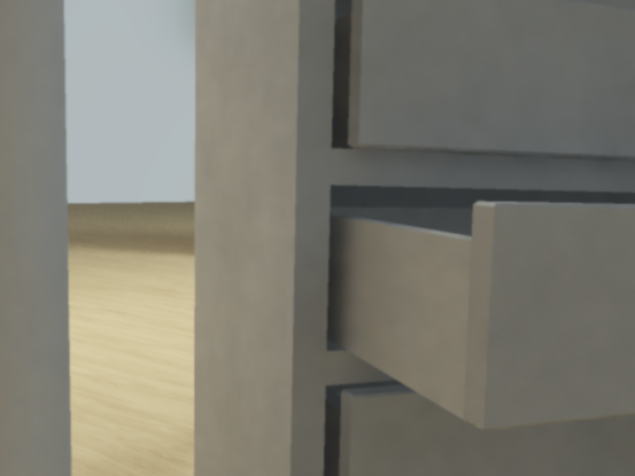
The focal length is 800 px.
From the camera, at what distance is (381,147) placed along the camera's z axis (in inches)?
12.90

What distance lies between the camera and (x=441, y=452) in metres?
0.346

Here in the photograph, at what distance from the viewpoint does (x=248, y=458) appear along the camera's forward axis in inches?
15.92

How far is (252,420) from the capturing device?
15.63 inches

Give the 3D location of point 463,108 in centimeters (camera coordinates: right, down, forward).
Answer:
(6.1, -5.4, 33.5)

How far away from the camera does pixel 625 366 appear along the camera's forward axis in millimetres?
244

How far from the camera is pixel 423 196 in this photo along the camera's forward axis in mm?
589

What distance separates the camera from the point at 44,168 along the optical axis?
24.8 centimetres

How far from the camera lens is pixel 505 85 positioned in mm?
340

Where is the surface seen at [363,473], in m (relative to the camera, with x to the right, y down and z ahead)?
(0.019, 0.099, 0.334)

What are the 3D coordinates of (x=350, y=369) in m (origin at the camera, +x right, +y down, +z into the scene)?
(0.014, 0.057, 0.342)

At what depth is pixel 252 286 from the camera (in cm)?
39.5
